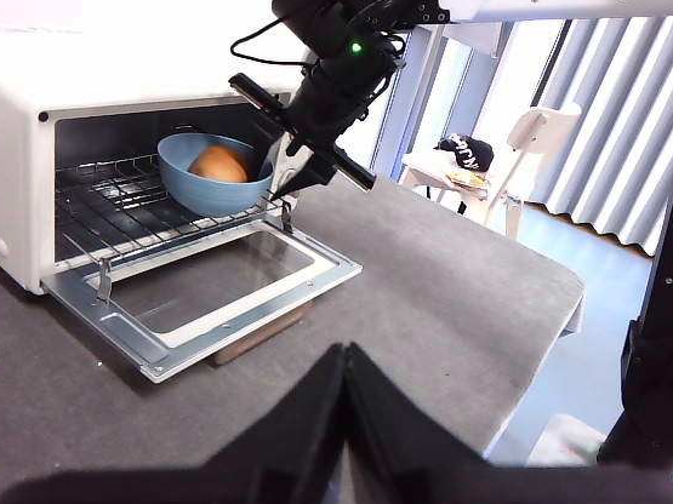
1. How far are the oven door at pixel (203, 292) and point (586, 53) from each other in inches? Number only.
126.3
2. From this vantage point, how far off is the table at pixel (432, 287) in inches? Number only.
28.6
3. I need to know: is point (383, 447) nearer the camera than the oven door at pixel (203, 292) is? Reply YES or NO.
YES
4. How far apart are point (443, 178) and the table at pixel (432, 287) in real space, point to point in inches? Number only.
56.5
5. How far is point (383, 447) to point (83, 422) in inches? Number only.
16.1
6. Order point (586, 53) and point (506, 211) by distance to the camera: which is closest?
point (506, 211)
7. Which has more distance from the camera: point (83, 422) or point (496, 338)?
point (496, 338)
